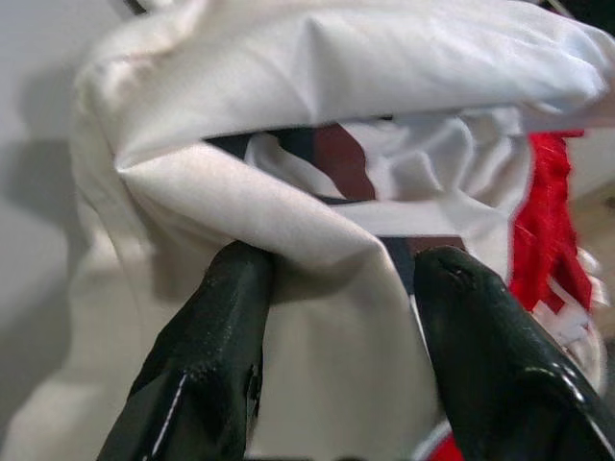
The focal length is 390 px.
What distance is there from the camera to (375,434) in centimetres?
8.5

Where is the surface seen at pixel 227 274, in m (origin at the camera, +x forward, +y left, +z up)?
(0.075, 0.017, -0.007)

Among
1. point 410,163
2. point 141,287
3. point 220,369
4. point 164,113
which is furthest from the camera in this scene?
point 410,163

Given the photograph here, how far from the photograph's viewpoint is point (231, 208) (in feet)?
0.270

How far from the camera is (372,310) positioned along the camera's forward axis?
3.57 inches

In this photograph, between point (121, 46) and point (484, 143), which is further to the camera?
point (484, 143)

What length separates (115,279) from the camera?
102 millimetres

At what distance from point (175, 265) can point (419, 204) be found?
0.089 metres

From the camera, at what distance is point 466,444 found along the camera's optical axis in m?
0.069

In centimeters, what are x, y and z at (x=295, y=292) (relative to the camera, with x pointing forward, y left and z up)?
(9.4, 0.4, -1.3)

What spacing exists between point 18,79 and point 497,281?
0.142 meters

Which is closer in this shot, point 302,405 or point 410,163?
point 302,405

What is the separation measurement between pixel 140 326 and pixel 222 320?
4.9 cm

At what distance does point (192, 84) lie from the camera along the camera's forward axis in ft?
0.278

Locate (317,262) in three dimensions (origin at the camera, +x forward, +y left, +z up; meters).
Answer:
(0.089, -0.001, -0.006)

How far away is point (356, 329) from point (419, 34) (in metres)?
0.081

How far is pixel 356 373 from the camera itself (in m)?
0.090

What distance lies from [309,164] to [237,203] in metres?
0.044

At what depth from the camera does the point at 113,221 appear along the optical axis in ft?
0.332

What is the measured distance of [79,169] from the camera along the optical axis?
0.336 ft

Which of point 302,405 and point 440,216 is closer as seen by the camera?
point 302,405

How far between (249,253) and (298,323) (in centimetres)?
2.4

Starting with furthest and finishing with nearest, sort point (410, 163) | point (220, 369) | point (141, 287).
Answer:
point (410, 163), point (141, 287), point (220, 369)
